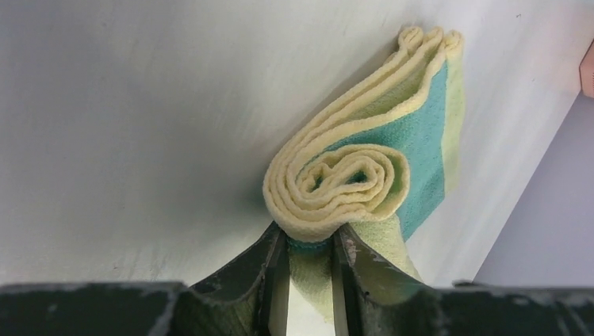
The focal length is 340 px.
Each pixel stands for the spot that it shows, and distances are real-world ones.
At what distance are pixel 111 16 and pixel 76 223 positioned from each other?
0.181ft

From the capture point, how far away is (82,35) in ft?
0.263

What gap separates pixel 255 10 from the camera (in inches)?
4.20

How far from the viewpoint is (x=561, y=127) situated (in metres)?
0.678

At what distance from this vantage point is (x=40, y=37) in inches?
2.97

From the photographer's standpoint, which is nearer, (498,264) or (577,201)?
(577,201)

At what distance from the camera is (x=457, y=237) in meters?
0.421

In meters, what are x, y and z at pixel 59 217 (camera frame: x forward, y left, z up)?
(0.093, 0.063, -0.013)

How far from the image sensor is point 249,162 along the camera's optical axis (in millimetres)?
130

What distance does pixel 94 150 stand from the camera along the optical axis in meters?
0.092

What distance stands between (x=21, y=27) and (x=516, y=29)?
0.311m

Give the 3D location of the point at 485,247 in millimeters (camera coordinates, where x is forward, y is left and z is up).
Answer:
(615, -352, -149)

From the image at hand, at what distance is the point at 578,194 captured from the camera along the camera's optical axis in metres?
0.645

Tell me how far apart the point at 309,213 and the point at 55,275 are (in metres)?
0.078

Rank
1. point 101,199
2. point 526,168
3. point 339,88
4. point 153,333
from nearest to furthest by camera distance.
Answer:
point 153,333 < point 101,199 < point 339,88 < point 526,168

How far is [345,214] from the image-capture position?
0.127m

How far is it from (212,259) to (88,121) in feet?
0.237

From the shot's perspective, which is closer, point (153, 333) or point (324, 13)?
point (153, 333)

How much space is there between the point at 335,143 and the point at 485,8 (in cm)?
15.6

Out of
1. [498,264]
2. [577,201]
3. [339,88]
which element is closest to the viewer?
[339,88]

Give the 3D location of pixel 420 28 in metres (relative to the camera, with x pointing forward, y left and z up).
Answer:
(0.163, -0.059, 0.067)

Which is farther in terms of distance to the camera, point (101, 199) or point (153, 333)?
point (101, 199)

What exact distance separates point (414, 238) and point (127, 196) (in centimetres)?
26.2
